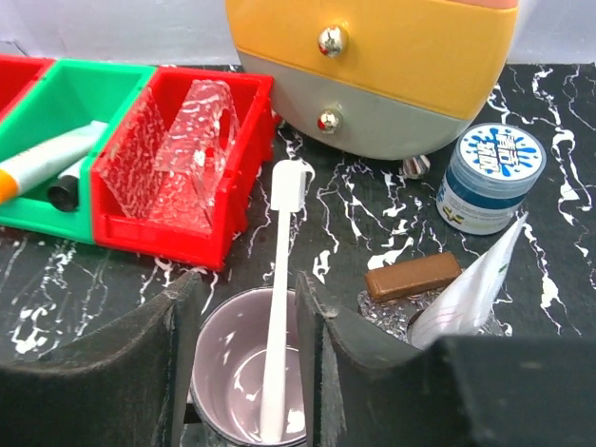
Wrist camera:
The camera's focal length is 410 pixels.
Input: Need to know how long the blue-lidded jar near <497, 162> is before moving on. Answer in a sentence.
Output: Judging from the image, the blue-lidded jar near <497, 162> is about 0.091 m long.
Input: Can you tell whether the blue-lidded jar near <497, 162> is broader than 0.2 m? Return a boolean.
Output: false
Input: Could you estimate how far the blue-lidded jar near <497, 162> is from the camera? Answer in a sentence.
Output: From the viewpoint of this photo, the blue-lidded jar near <497, 162> is 0.308 m away.
